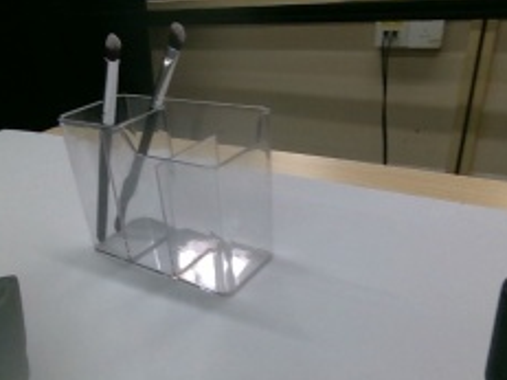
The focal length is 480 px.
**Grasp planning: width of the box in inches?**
5.2

